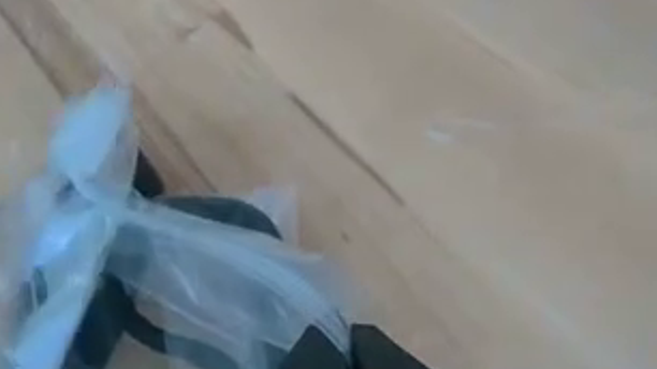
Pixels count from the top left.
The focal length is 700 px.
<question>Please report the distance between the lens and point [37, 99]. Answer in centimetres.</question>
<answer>24.1</answer>
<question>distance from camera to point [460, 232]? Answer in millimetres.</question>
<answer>182</answer>
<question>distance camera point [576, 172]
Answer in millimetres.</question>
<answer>183</answer>
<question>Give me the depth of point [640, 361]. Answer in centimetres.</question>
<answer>15.7</answer>
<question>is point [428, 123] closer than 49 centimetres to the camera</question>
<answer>yes</answer>
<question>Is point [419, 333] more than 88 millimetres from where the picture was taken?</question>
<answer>yes</answer>
